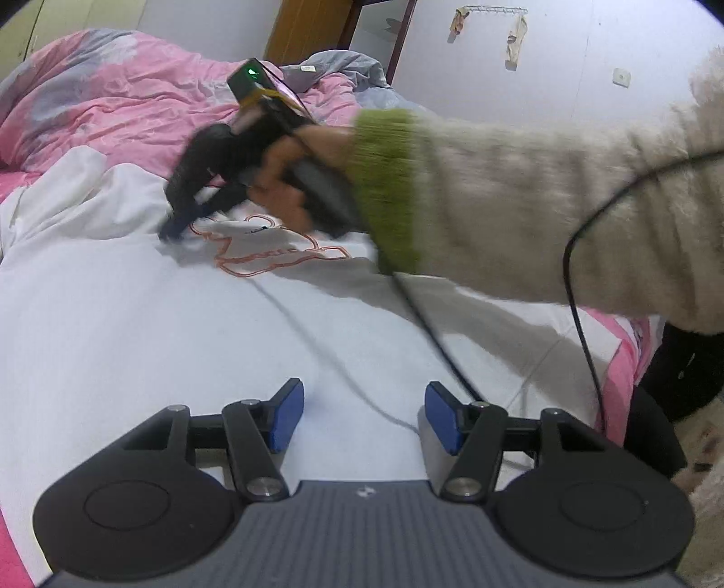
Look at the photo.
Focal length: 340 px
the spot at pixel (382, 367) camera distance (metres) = 0.177
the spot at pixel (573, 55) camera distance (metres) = 1.044
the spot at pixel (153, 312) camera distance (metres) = 0.166
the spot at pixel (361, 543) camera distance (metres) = 0.047
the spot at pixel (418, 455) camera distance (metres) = 0.129
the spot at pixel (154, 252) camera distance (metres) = 0.231
